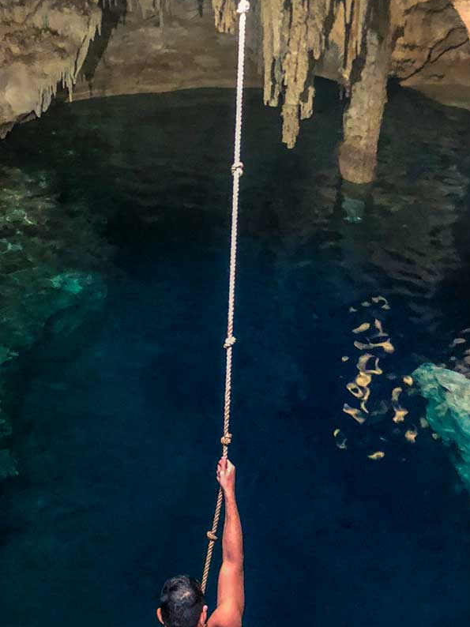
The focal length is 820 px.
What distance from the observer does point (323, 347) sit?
895 cm

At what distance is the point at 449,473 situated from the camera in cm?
732

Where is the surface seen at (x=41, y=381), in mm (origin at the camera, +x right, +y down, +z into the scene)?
(-1949, 692, 8230)

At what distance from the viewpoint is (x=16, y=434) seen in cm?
753

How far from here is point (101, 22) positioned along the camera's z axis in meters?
14.1

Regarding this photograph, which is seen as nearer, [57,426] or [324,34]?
[57,426]

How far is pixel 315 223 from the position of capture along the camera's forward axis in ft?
37.7

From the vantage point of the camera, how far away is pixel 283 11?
9454mm

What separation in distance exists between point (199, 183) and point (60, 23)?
10.4 ft

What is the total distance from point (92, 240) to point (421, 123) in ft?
22.3

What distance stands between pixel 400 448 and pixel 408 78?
33.2ft

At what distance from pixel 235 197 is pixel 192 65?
1240 cm

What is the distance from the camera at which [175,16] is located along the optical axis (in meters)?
14.8

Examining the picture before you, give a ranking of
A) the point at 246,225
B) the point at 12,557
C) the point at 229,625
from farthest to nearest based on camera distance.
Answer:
the point at 246,225, the point at 12,557, the point at 229,625

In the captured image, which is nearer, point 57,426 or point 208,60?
point 57,426

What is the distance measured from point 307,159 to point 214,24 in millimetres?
3528

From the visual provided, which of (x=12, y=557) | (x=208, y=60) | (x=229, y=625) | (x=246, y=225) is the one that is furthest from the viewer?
(x=208, y=60)

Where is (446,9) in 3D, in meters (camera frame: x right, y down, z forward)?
(3.40, -4.86, 13.99)

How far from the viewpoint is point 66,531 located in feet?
21.4

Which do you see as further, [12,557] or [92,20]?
[92,20]

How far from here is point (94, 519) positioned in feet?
21.8

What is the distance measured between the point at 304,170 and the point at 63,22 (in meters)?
4.21

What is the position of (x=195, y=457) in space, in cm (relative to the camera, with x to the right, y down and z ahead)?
(-36, 130, 734)
